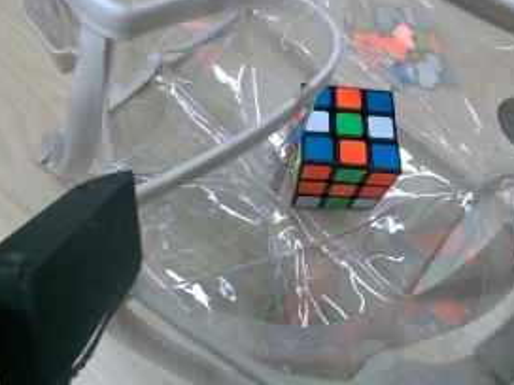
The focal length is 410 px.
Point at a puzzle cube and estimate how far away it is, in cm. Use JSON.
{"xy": [344, 155], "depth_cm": 22.2}
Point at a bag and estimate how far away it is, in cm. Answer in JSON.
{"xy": [397, 293], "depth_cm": 25.3}
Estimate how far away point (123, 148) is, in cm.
28.1
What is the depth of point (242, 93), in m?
0.31
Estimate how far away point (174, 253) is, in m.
0.25
